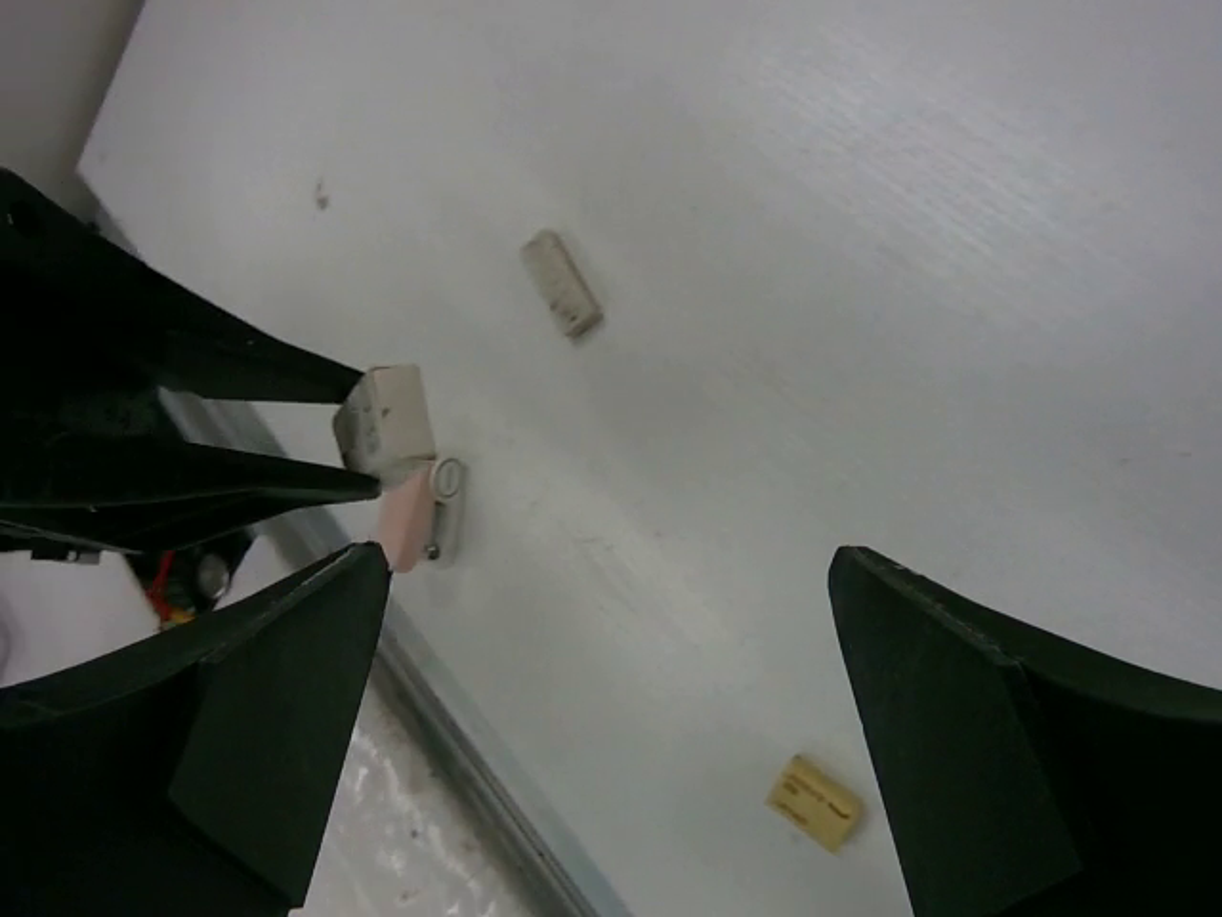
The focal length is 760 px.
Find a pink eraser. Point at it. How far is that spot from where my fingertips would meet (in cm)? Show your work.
Where the fingertips would meet: at (604, 561), depth ≈ 14.9 cm
Pink eraser: at (405, 516), depth ≈ 37.8 cm
Ahead = object depth − fingertip depth = 37.8 − 14.9 = 22.9 cm
Right of the fingertips ≈ -10.0 cm
Down from the fingertips ≈ 1.0 cm
Straight-line distance = √(ahead² + right² + down²) = √(22.9² + (-10.0)² + 1.0²) = 25.0 cm
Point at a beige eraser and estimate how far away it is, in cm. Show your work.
Pixel: (808, 797)
Edge pixels: (799, 825), (831, 781)
Size in pixels = √((831 − 799)² + (825 − 781)²) = 54 px
Physical size ≈ 2.3 cm
Distance from the camera = focal length × physical size ÷ size in pixels = 760 × 2.3 ÷ 54 = 32.4 cm
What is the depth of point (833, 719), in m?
0.307
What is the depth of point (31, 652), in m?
0.629
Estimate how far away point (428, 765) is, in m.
0.412
